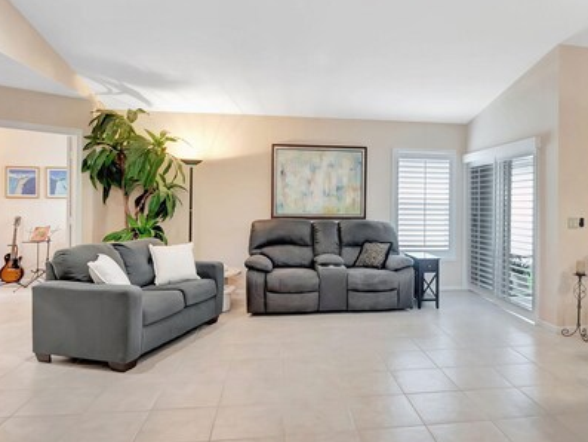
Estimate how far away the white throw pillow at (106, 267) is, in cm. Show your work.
Opposite edges: (87, 263), (130, 284)
Actual size ≈ 40.5 cm
Size in the image = √((130 − 87)² + (284 − 263)²) = 48 px
Focal length ≈ 420 px
Depth = focal length × actual size / size in the image = 420 × 40.5 / 48 = 354.4 cm
